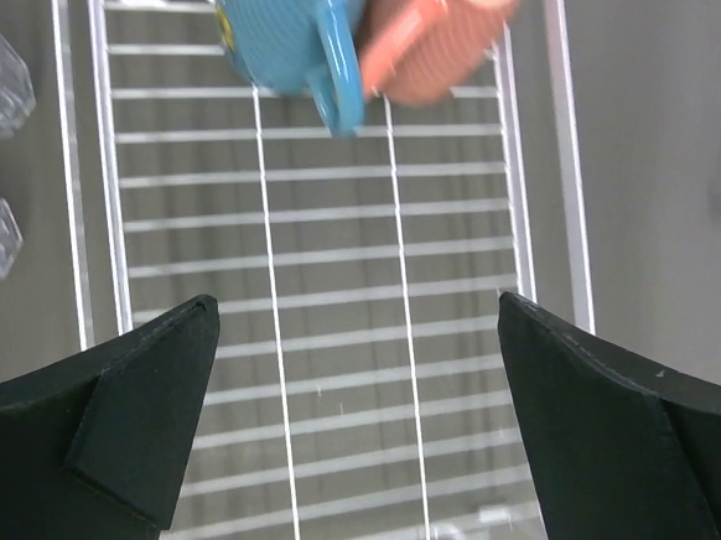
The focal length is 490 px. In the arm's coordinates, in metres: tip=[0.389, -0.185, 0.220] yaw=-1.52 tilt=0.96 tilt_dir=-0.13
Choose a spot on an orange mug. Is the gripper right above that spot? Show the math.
Orange mug: at (444, 0)
Spot straight below the gripper: (289, 290)
Gap right in the picture ≈ 0.057 m
Gap up in the picture ≈ 0.139 m
Picture right, in the arm's axes = (cos(yaw), sin(yaw)) = (cos(-1.52), sin(-1.52)) = (0.051, -0.999)
Picture up, in the arm's axes = (-sin(yaw), cos(yaw)) = (0.999, 0.051)
Move = gap right × picture right + gap up × picture up = 0.057 × (0.051, -0.999) + 0.139 × (0.999, 0.051) = (0.142, -0.050) m
New position = tip + move = (0.389, -0.185) + (0.142, -0.050) = (0.531, -0.235) m
Distance to move = √(0.142² + (-0.050)²) = 0.151 m
Lined up (within 0.02 m)? 0.151 ≥ 0.02, so no
